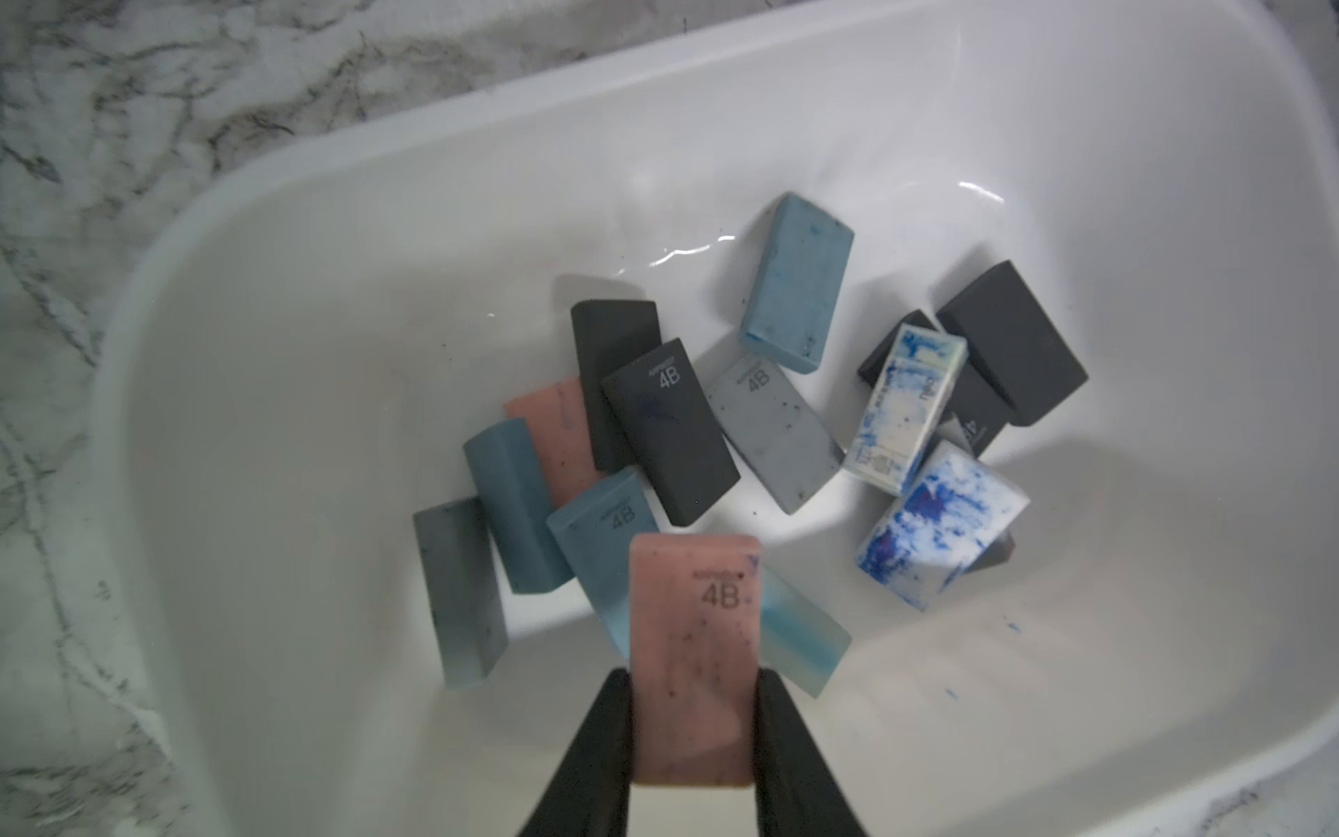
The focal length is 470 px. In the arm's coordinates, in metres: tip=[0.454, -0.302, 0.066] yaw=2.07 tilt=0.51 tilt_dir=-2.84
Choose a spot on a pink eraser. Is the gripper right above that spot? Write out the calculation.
Pink eraser: pixel (694, 597)
Spot straight below the gripper: (684, 691)
Error right in the picture ≈ 0.001 m
Error up in the picture ≈ 0.021 m
Picture right, in the arm's axes = (cos(yaw), sin(yaw)) = (cos(2.07), sin(2.07)) = (-0.479, 0.878)
Picture up, in the arm's axes = (-sin(yaw), cos(yaw)) = (-0.878, -0.479)
Move = error right × picture right + error up × picture up = 0.001 × (-0.479, 0.878) + 0.021 × (-0.878, -0.479) = (-0.019, -0.009) m
New position = tip + move = (0.454, -0.302) + (-0.019, -0.009) = (0.435, -0.311) m
Length of the move = √((-0.019)² + (-0.009)²) = 0.021 m
Lined up (within 0.02 m)? 0.021 ≥ 0.02, so no
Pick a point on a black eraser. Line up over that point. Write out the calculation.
Black eraser: pixel (653, 390)
Spot straight below the gripper: (684, 691)
Error right in the picture ≈ -0.005 m
Error up in the picture ≈ 0.060 m
Picture right, in the arm's axes = (cos(yaw), sin(yaw)) = (cos(2.07), sin(2.07)) = (-0.479, 0.878)
Picture up, in the arm's axes = (-sin(yaw), cos(yaw)) = (-0.878, -0.479)
Move = error right × picture right + error up × picture up = -0.005 × (-0.479, 0.878) + 0.060 × (-0.878, -0.479) = (-0.050, -0.033) m
New position = tip + move = (0.454, -0.302) + (-0.050, -0.033) = (0.404, -0.335) m
Length of the move = √((-0.050)² + (-0.033)²) = 0.060 m
Already lined up (within 0.02 m)? 0.060 ≥ 0.02, so no
